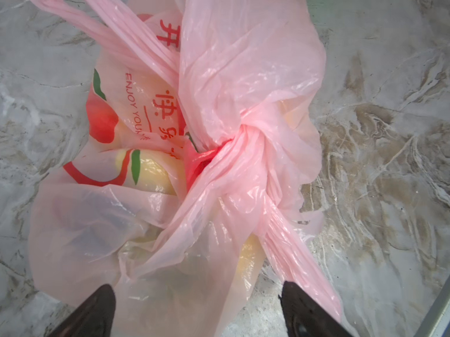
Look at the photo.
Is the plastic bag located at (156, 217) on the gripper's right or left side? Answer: left
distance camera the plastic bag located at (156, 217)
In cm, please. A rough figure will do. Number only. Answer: 13
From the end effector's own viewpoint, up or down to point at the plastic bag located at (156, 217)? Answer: up
